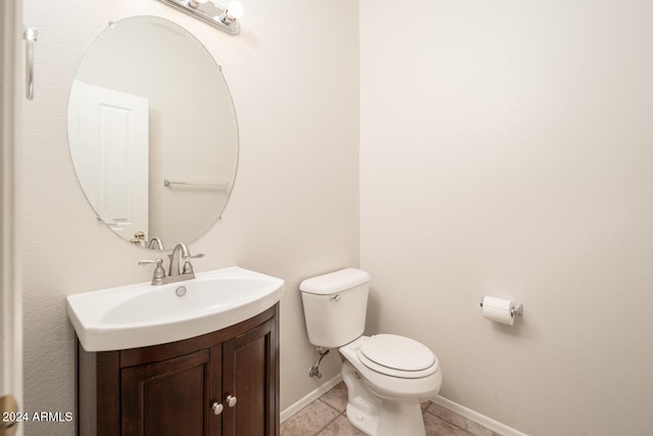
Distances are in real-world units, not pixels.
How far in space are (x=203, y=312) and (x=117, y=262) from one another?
0.46 m

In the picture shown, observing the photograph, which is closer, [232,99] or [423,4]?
[232,99]

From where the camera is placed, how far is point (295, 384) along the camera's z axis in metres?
1.59

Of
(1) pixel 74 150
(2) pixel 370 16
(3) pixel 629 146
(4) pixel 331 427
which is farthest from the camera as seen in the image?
(2) pixel 370 16

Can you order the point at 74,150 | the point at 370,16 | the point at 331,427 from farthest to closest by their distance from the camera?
the point at 370,16 → the point at 331,427 → the point at 74,150

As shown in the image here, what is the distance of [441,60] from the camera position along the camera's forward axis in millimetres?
1640

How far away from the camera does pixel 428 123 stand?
1.69m

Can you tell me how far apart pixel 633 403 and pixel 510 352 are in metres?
0.43

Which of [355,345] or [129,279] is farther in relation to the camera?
[355,345]

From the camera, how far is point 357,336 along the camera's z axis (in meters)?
1.66

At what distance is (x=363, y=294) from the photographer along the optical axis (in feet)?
5.58

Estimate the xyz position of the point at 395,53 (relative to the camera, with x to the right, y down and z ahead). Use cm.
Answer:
(44, -104, 182)

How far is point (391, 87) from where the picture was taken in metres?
1.85

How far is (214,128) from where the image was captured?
4.15 feet

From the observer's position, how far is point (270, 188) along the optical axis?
146cm

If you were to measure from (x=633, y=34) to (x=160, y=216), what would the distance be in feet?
6.59

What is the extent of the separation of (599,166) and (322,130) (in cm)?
133

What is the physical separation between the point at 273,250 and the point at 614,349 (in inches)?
60.8

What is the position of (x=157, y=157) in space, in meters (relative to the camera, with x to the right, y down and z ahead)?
(-0.66, -0.24, 1.13)

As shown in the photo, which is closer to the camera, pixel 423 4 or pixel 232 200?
pixel 232 200

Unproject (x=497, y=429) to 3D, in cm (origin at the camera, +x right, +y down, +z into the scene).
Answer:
(88, 109, 148)

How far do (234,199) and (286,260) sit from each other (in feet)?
1.43

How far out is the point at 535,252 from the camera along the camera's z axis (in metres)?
1.36
